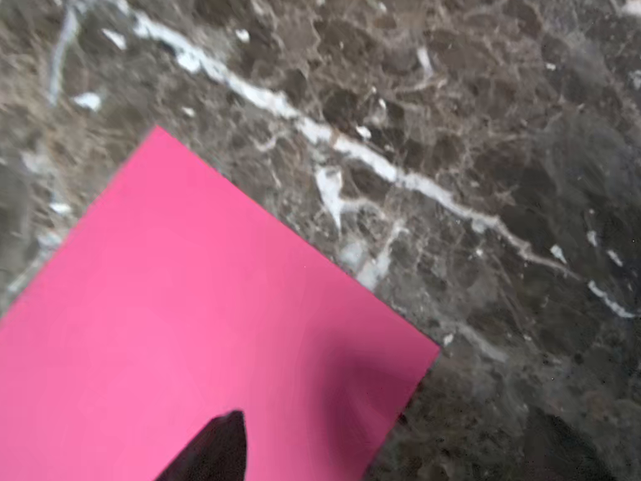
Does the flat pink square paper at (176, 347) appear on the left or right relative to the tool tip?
Left.
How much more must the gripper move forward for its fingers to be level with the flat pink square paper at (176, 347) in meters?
0.036 meters.
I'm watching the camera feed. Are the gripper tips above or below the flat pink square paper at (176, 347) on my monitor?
Below.
